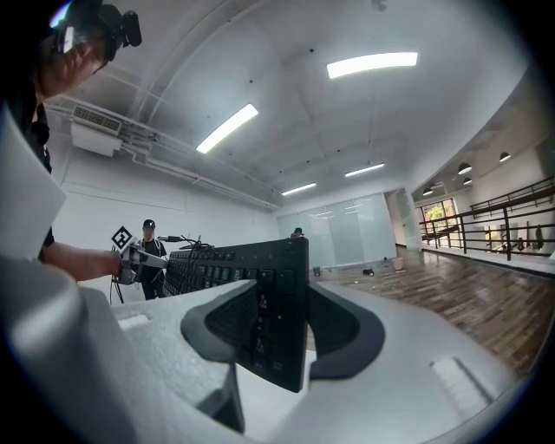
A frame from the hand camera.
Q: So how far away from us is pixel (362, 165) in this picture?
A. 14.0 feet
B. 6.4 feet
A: A
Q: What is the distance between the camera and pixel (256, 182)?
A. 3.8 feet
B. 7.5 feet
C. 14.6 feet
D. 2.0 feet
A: C
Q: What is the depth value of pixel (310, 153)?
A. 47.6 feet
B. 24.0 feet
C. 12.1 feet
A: C
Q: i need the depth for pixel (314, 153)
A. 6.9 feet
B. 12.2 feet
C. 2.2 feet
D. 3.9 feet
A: B
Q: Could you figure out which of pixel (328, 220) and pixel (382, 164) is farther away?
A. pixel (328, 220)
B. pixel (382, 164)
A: A
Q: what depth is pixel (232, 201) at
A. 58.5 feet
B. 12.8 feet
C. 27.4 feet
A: B
